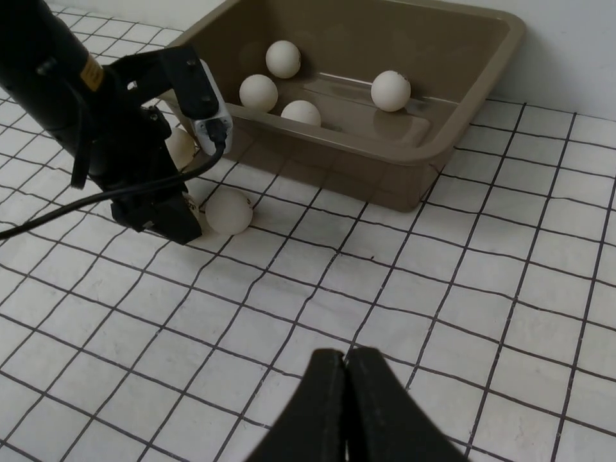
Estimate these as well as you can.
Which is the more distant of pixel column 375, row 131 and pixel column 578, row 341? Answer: pixel column 375, row 131
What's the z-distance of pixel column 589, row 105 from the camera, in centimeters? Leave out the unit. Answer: 56.6
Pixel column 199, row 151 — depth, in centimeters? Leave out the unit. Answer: 60.9
